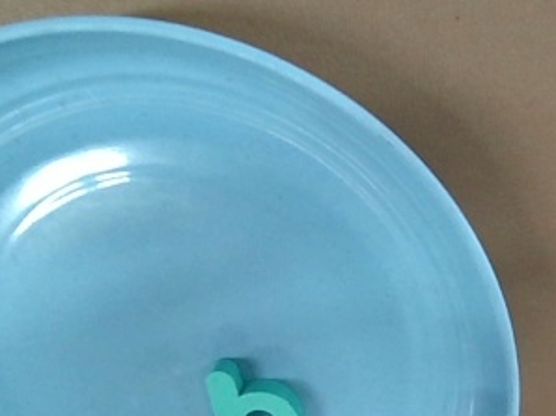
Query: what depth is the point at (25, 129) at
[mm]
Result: 203mm
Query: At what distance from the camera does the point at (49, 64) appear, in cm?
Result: 18.8cm
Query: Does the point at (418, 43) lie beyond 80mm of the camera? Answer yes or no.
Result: yes
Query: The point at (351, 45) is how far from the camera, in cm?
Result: 18.8cm
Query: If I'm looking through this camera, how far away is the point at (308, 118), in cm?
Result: 18.3cm
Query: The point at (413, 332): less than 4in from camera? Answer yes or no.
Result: no
